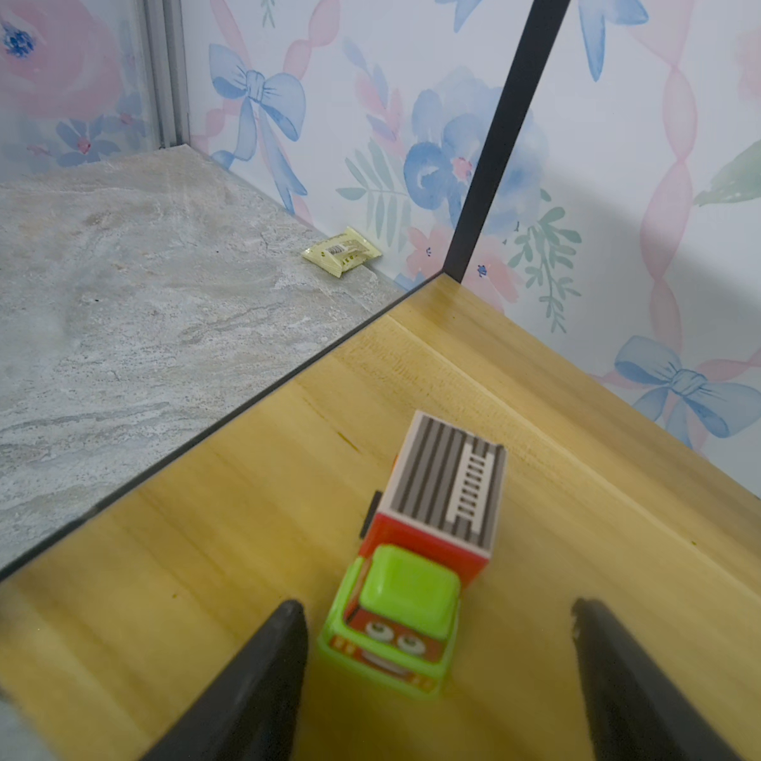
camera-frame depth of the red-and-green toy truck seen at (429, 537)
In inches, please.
3.5
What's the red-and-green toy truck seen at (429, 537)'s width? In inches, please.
1.0
